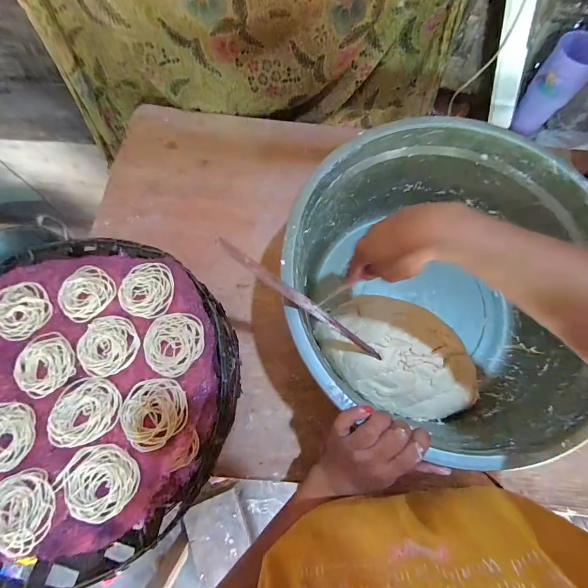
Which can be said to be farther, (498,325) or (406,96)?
(406,96)

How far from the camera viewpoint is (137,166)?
60.5 cm

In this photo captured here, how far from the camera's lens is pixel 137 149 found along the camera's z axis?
61.0 centimetres

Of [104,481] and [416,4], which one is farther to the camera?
[416,4]

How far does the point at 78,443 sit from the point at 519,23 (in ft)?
2.95

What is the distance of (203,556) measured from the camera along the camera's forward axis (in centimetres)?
110.6

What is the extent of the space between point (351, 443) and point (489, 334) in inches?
13.21

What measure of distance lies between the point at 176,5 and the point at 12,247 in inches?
32.14

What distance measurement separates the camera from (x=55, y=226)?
904mm

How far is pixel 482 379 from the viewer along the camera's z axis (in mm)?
485

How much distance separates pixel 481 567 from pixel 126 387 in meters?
0.38

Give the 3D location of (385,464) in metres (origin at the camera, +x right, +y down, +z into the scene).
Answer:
(0.087, 0.162, 0.302)

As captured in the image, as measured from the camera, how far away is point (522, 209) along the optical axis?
18.31 inches

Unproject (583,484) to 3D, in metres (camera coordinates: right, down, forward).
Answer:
(0.417, 0.274, 0.452)

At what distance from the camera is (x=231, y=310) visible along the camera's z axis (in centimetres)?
51.3

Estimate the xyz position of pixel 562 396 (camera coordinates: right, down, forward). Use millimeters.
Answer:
(315, 120, 370)

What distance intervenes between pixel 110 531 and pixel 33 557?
0.08 metres

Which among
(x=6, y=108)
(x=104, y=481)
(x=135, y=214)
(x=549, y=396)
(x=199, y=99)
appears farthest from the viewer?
(x=6, y=108)

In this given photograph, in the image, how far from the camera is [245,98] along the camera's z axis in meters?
0.67

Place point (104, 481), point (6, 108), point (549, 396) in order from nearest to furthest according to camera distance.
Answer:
1. point (104, 481)
2. point (549, 396)
3. point (6, 108)

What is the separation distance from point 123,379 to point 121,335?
0.05 metres

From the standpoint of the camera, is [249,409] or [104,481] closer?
[104,481]

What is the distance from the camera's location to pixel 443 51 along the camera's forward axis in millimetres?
594
